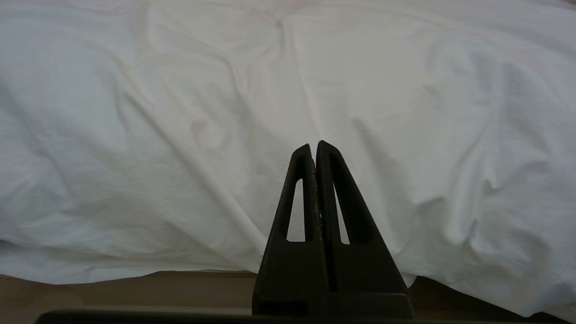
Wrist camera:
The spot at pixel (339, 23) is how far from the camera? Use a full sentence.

Relative to the camera, the spot at pixel (339, 23) sits at a depth of 40.5 cm.

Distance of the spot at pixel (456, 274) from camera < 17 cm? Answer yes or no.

no

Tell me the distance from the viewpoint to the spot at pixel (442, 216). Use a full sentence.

The spot at pixel (442, 216) appears at a camera distance of 29.9 cm.

